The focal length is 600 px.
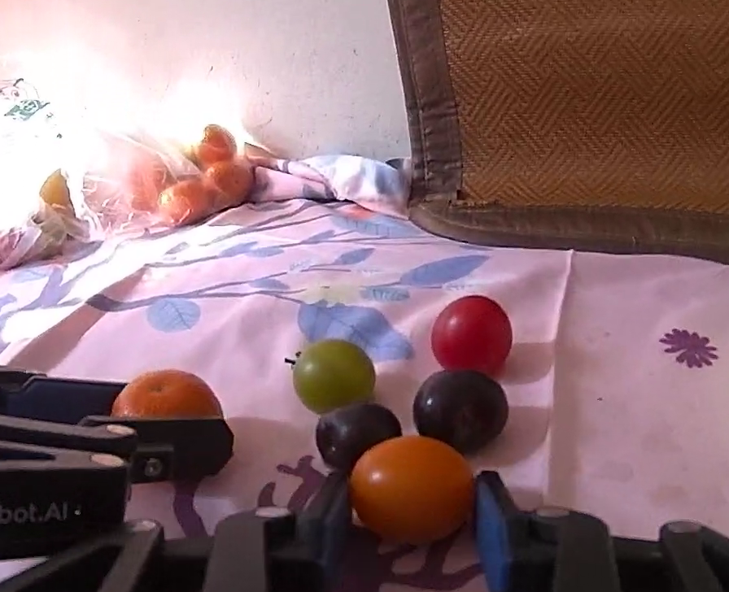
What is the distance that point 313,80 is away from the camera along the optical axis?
0.445 m

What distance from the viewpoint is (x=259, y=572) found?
0.073 meters

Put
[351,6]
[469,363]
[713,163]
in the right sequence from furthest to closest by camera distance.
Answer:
[351,6] > [713,163] > [469,363]

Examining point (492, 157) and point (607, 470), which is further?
point (492, 157)

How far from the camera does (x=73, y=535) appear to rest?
10.1cm

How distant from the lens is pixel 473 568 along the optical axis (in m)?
0.142

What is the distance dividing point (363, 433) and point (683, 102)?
31.6 cm

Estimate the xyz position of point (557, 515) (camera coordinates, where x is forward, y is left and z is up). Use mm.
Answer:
(94, -32, -37)

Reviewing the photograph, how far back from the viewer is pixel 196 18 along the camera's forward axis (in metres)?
0.448

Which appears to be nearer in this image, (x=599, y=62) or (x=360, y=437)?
(x=360, y=437)

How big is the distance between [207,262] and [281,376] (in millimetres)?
143

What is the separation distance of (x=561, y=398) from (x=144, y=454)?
0.444ft

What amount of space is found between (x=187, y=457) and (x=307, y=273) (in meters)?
0.169

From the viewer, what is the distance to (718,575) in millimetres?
68

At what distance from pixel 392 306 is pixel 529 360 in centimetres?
7.4

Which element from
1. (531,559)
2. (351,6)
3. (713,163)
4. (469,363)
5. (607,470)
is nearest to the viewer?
(531,559)

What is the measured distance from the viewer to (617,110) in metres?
0.363

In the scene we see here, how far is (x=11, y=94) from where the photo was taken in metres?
0.423

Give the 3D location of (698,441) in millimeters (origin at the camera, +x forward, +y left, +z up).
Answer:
(171, -108, -46)

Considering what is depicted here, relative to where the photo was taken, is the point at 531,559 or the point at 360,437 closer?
the point at 531,559

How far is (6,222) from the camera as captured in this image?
0.404 metres

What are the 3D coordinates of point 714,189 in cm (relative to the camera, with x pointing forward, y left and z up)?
(34.6, -22.6, 7.4)

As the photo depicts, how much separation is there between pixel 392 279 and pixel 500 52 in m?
0.186
